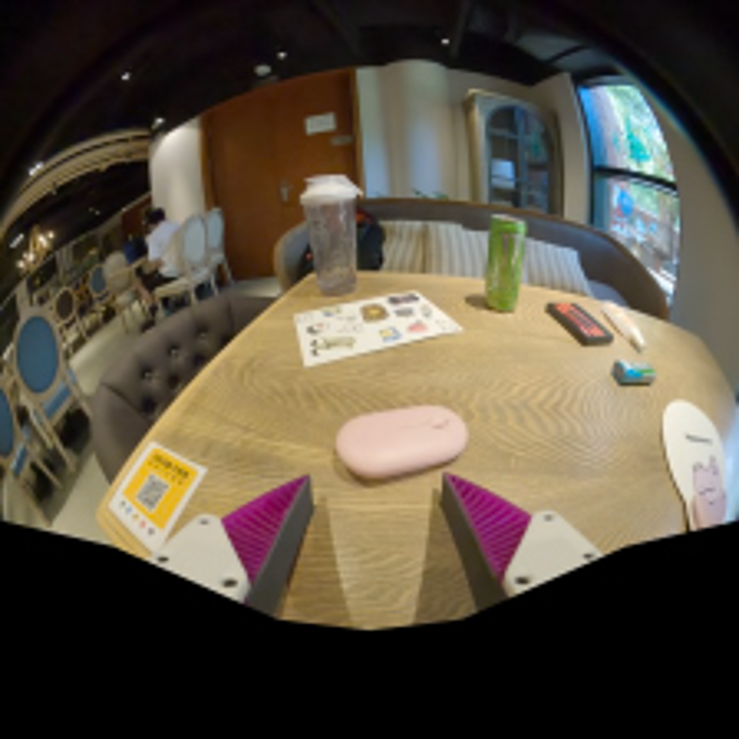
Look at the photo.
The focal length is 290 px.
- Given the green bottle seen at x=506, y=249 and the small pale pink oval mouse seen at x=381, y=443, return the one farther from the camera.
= green bottle
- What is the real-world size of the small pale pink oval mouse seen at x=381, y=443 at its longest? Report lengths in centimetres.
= 10.3
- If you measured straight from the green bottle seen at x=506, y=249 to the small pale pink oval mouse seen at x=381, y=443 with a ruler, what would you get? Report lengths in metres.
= 0.338
